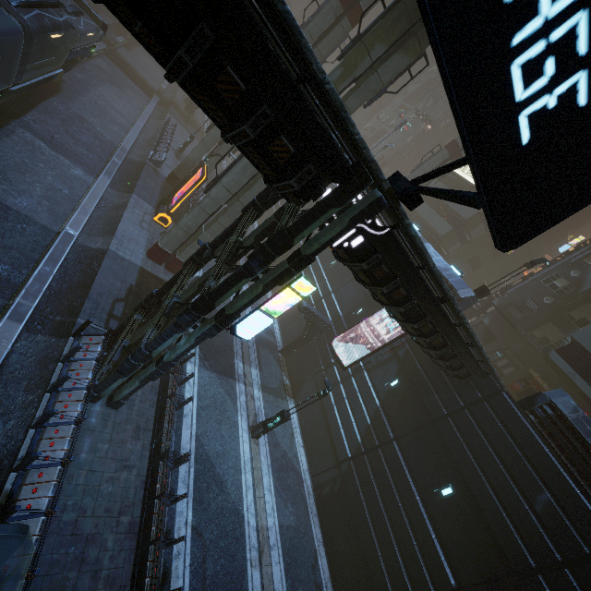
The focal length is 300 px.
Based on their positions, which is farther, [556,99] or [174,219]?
[174,219]

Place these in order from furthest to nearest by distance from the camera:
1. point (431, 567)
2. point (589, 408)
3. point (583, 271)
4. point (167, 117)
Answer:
point (167, 117), point (583, 271), point (589, 408), point (431, 567)

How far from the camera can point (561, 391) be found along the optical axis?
13781mm

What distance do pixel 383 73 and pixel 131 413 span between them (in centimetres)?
1847

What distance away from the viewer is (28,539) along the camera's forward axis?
287 inches

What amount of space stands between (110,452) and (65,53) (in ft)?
76.2

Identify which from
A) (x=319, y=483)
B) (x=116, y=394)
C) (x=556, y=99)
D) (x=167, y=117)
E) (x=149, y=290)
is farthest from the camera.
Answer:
(x=167, y=117)

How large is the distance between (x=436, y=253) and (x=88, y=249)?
21956mm

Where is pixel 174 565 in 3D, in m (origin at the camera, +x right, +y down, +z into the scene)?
(-4.09, 9.10, 9.96)

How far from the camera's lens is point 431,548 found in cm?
1306

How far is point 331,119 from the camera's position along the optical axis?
7.00m

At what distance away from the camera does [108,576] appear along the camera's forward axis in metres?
8.54

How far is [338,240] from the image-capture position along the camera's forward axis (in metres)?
8.29

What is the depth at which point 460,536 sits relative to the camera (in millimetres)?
12844

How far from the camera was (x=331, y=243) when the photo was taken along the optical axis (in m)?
8.01

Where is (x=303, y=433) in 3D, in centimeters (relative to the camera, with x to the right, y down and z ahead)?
(53, 938, 2008)

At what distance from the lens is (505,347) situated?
85.4 feet

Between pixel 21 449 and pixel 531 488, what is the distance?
1828 centimetres

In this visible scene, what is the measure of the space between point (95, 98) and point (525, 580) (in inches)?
1641

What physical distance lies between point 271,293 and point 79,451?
70.6 ft

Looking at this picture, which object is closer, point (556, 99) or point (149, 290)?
point (556, 99)

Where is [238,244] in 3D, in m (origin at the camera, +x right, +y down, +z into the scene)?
(-1.73, -1.56, 9.00)

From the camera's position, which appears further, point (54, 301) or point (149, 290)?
point (149, 290)
